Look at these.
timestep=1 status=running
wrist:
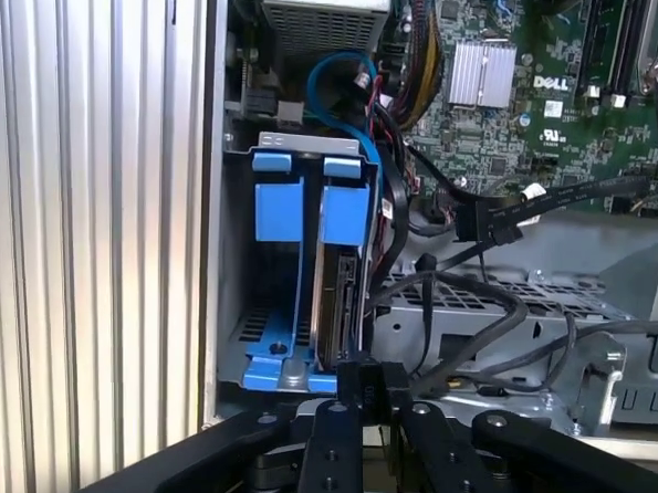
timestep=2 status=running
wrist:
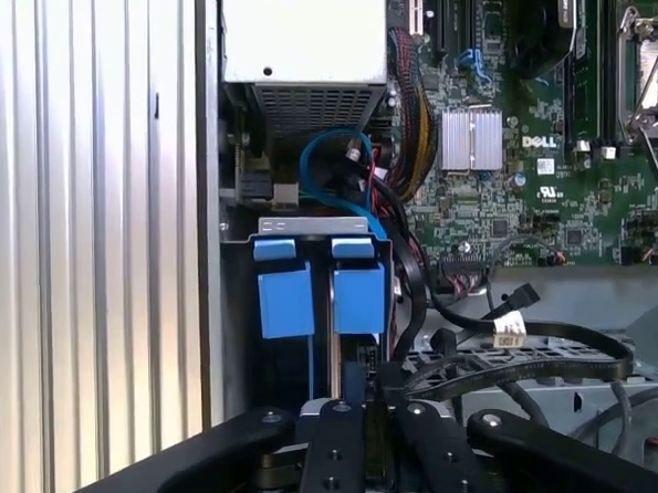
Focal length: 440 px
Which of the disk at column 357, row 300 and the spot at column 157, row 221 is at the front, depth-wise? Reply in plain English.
I'd say the disk at column 357, row 300.
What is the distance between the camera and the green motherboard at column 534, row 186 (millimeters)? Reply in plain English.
About 319mm.
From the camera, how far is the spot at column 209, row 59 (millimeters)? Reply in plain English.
It's 158mm away.
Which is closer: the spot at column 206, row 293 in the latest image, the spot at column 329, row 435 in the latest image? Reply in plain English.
The spot at column 329, row 435 in the latest image, it seems.
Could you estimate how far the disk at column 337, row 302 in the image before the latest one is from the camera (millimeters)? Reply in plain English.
Approximately 212mm.
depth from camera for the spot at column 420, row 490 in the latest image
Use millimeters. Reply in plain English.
The spot at column 420, row 490 in the latest image sits about 83mm away.
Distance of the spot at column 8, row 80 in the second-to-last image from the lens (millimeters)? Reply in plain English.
It's roughly 330mm from the lens.
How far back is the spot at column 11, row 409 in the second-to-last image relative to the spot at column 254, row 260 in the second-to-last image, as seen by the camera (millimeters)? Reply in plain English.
71mm farther.
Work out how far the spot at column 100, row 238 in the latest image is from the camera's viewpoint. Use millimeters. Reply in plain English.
Roughly 322mm.
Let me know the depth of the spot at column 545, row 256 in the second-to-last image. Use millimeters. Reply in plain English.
Roughly 356mm from the viewpoint.
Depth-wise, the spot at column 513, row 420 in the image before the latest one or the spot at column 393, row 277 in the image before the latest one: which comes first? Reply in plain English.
Looks like the spot at column 513, row 420 in the image before the latest one.
